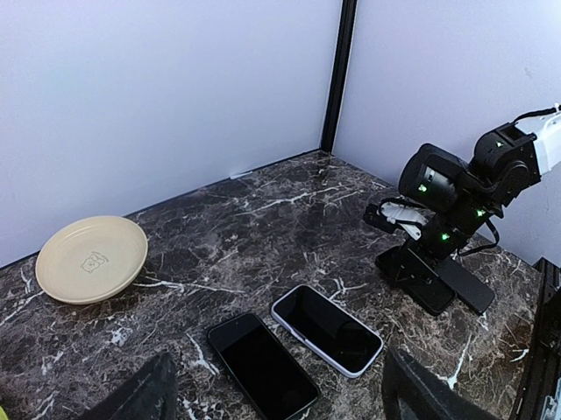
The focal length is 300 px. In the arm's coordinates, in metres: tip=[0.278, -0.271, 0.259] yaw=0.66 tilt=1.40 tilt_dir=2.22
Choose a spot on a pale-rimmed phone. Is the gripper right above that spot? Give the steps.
Pale-rimmed phone: at (326, 328)
Where the gripper would land: below the image
Offset right in the image ≈ 0.086 m
Offset up in the image ≈ 0.179 m
Image right, in the arm's axes = (cos(yaw), sin(yaw)) = (cos(0.66), sin(0.66)) = (0.790, 0.613)
Image up, in the arm's axes = (-sin(yaw), cos(yaw)) = (-0.613, 0.790)
Move = offset right · image right + offset up · image up = 0.086 · (0.790, 0.613) + 0.179 · (-0.613, 0.790) = (-0.042, 0.194) m
Target = tip + move = (0.278, -0.271) + (-0.042, 0.194) = (0.236, -0.077) m
Distance to move = √((-0.042)² + 0.194²) = 0.198 m
Lined up (within 0.02 m)? 0.198 ≥ 0.02, so no
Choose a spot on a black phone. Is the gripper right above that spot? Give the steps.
Black phone: at (263, 367)
Where the gripper would land: below the image
Offset right in the image ≈ 0.004 m
Offset up in the image ≈ 0.120 m
Image right, in the arm's axes = (cos(yaw), sin(yaw)) = (cos(0.66), sin(0.66)) = (0.790, 0.613)
Image up, in the arm's axes = (-sin(yaw), cos(yaw)) = (-0.613, 0.790)
Move = offset right · image right + offset up · image up = 0.004 · (0.790, 0.613) + 0.120 · (-0.613, 0.790) = (-0.070, 0.097) m
Target = tip + move = (0.278, -0.271) + (-0.070, 0.097) = (0.208, -0.174) m
Distance to move = √((-0.070)² + 0.097²) = 0.120 m
Lined up (within 0.02 m)? 0.120 ≥ 0.02, so no
